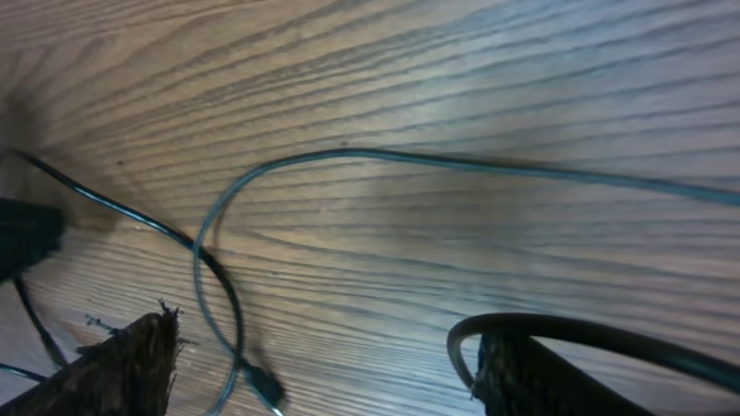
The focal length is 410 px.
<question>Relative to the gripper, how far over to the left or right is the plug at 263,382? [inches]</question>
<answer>Left 1.6 inches.</answer>
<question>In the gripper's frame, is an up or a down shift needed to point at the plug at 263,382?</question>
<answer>Down.</answer>
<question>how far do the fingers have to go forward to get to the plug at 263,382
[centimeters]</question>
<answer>10.0 centimeters.</answer>
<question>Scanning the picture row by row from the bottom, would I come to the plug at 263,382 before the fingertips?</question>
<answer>Yes.</answer>
